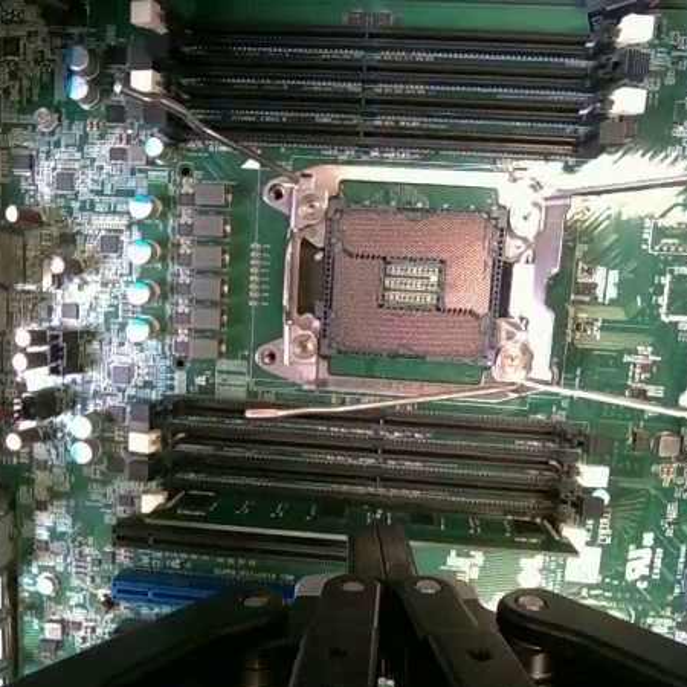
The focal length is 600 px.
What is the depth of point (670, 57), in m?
0.19
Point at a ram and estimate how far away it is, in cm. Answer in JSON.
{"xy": [301, 524], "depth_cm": 19.1}
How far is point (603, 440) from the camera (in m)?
0.19
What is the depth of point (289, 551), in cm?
21.3
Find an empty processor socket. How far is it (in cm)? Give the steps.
Pixel: (408, 284)
Edge pixels: (326, 280), (501, 287)
Span in pixels = sqrt((501 - 326)^2 + (287 - 280)^2) = 175 px
Real span ≈ 5.9 cm
Depth = focal length * real span / span in pixels = 600 * 5.9 / 175 = 20.2 cm
